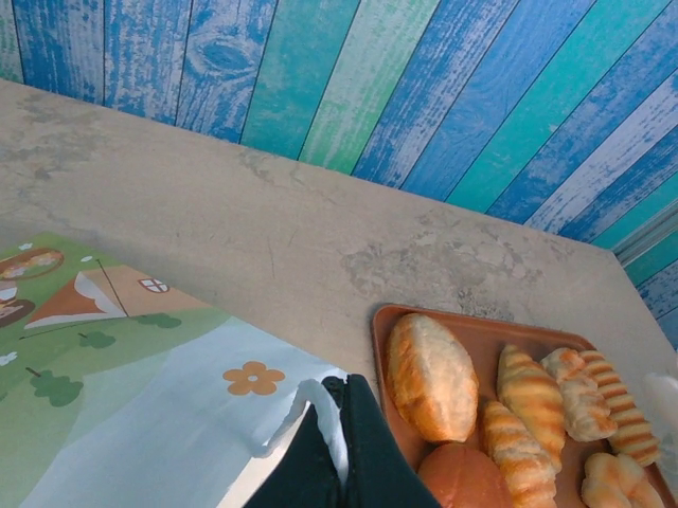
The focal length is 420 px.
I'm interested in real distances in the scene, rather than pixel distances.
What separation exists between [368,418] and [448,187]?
71.1 cm

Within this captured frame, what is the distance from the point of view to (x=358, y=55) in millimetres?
557

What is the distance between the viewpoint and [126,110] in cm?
58.2

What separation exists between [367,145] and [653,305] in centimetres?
68.0

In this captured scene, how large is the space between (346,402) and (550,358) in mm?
542

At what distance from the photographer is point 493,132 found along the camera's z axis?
2.180 ft

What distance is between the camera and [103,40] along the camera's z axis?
51.4 centimetres

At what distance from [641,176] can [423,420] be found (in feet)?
2.180

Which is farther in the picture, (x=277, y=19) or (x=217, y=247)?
(x=277, y=19)

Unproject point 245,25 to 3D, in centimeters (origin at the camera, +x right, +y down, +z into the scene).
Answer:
(-12.0, -28.8, 51.7)

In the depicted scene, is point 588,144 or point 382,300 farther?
point 588,144

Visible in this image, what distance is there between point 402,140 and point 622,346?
0.496 m

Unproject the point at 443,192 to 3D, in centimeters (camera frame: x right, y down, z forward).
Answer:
(18.5, -11.3, 74.8)

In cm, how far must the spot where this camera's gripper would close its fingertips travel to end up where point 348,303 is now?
41.1

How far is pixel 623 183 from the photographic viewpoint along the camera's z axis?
0.767m

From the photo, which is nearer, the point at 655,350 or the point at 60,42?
the point at 60,42

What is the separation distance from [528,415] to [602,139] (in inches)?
19.53

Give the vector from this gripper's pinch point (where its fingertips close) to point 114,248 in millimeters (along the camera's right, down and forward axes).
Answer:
(-237, -40, 335)

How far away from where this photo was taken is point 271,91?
58.4cm

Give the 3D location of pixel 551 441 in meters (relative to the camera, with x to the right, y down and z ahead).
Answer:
(0.232, 0.206, 0.451)

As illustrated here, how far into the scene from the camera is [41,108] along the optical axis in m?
0.512

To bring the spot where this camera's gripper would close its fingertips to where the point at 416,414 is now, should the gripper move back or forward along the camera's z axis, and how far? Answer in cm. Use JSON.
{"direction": "forward", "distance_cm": 31.9}

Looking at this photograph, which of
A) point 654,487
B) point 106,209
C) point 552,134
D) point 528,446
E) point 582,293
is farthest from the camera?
point 582,293

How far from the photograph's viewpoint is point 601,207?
0.811 m

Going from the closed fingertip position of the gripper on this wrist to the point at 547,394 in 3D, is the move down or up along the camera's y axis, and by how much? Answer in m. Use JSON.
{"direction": "down", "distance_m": 0.126}

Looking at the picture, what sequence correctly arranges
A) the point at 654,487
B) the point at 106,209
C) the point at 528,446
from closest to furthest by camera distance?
1. the point at 528,446
2. the point at 106,209
3. the point at 654,487

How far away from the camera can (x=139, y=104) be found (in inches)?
22.73
